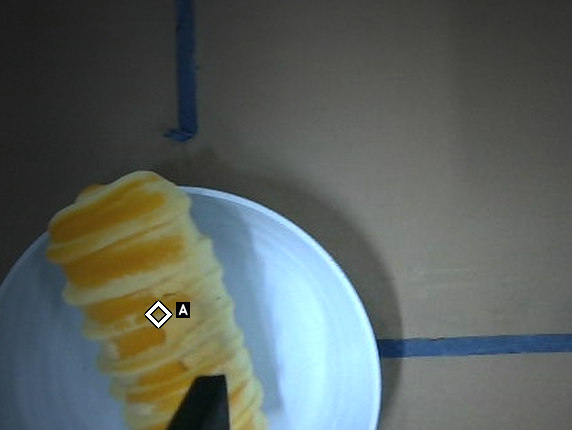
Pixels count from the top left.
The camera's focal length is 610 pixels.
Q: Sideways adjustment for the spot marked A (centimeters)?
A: 10.3 to the left
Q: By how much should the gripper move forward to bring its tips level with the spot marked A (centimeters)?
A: 10.6
